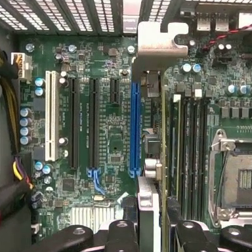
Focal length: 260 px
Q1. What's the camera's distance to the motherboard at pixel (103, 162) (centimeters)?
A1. About 26.3 cm.

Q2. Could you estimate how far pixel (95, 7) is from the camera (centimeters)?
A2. Estimated at 18.8 cm.

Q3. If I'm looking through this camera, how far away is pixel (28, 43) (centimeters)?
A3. About 25.8 cm from the camera.

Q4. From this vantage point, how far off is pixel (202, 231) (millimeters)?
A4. 103 mm or so.

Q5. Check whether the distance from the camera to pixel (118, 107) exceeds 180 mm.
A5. yes

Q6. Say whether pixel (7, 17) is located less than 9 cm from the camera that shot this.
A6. no

